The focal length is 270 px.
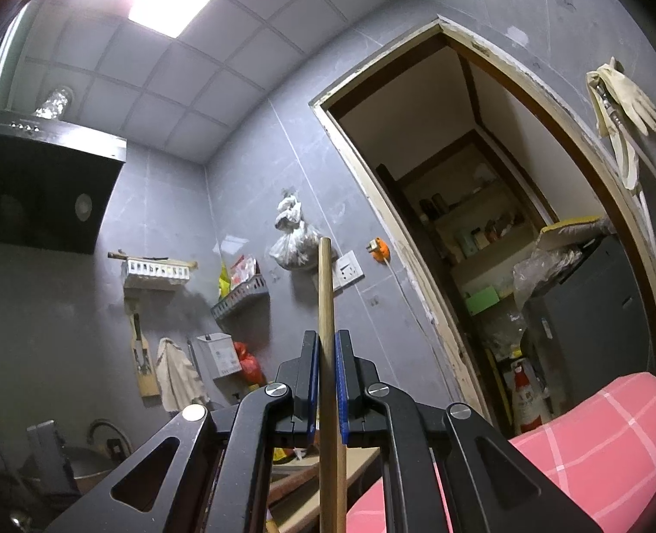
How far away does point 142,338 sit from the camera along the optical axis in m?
0.713

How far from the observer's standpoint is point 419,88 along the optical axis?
1341 mm

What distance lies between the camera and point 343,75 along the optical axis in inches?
36.58

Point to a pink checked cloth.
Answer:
[584,434]

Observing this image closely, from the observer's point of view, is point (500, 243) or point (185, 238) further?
point (500, 243)

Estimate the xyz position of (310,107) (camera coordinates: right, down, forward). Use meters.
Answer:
(-0.074, -0.693, 1.008)

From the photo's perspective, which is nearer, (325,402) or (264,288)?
(325,402)

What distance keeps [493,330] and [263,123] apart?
1942 mm

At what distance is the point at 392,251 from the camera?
0.759m

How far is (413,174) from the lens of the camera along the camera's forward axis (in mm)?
2027

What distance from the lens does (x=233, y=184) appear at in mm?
1234

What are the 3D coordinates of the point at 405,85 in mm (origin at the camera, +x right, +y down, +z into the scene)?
(473, -1093, 1289)

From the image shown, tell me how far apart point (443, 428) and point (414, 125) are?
6.781ft

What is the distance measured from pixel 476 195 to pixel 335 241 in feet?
4.890

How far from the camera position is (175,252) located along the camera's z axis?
1014 millimetres

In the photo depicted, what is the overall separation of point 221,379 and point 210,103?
4.339ft

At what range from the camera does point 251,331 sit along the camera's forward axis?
3.415 feet
